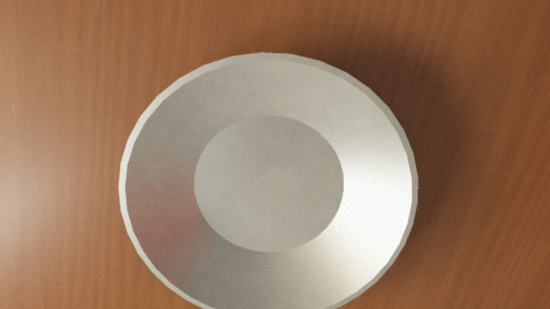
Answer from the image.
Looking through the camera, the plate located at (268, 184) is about 19.7 centimetres away.
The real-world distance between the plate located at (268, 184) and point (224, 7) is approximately 9.1 centimetres.
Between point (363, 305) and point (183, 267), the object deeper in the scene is point (363, 305).
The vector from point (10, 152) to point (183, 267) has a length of 11.0 centimetres.
